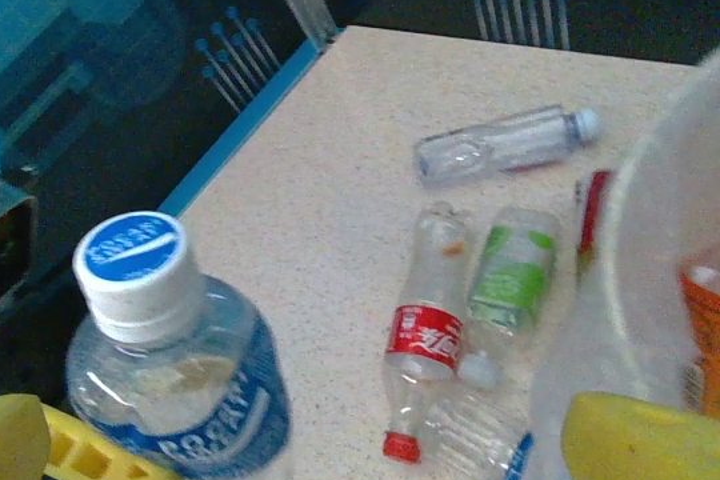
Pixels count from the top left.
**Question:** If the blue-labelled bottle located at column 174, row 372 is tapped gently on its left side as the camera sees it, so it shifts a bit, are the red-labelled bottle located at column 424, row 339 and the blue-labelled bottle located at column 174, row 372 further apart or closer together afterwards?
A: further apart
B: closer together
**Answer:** B

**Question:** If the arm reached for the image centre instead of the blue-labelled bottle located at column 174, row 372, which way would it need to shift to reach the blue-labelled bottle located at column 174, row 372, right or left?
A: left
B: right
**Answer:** A

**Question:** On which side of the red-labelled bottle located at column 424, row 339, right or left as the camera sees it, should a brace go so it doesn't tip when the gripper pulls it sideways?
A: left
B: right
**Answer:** A

